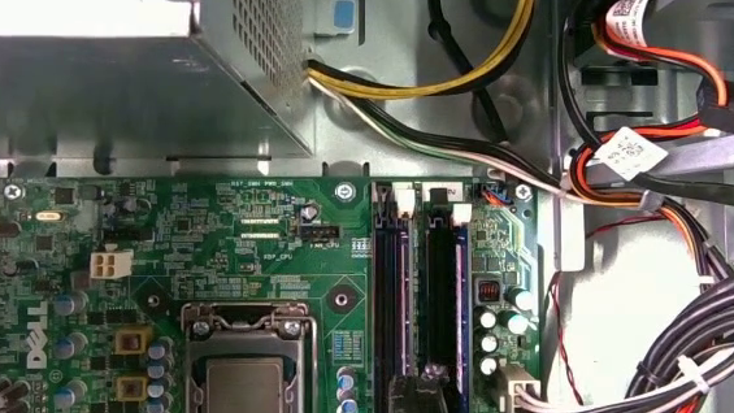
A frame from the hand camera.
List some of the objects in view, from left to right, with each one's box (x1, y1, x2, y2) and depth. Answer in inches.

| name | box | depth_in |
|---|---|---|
| black cable bundle | [356, 100, 559, 186] | 8.2 |
| orange cable | [591, 23, 729, 106] | 5.5 |

